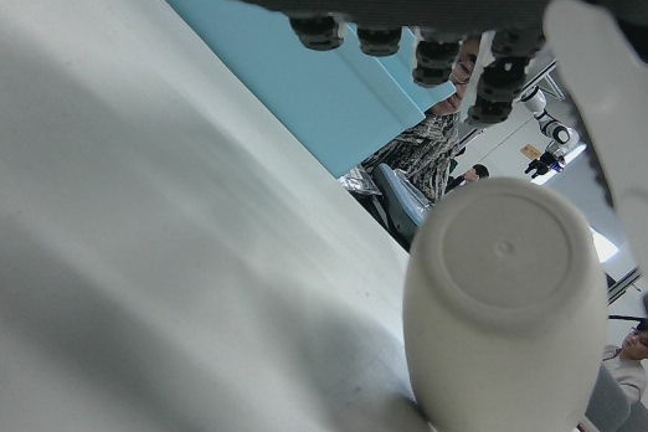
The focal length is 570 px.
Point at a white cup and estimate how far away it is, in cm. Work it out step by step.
Position in the image: (522, 382)
Edges: (404, 319), (605, 319)
Size in pixels = 605 - 404 = 201 px
Actual size: about 6.9 cm
Distance = focal length * actual size / size in pixels = 570 * 6.9 / 201 = 19.6 cm
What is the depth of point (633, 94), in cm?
7.5
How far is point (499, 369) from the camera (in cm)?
18.5
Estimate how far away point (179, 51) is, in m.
0.339
